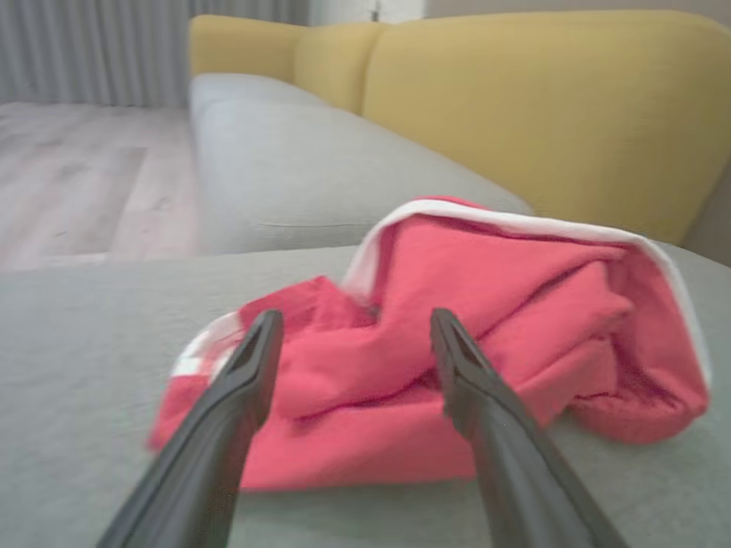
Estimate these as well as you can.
The distance from the camera to the spot at pixel x=292, y=228 exceeds that to the spot at pixel x=525, y=364 by 366 mm.
The distance from the camera to the spot at pixel x=344, y=70 exceeds that to the garment at x=518, y=350 by 1471 mm.
The distance from the camera to the spot at pixel x=145, y=72 exceeds that to the spot at pixel x=362, y=122 by 1709 mm.
The distance from the camera to the spot at pixel x=338, y=220 exceeds that to the spot at pixel x=36, y=414 by 370 mm.
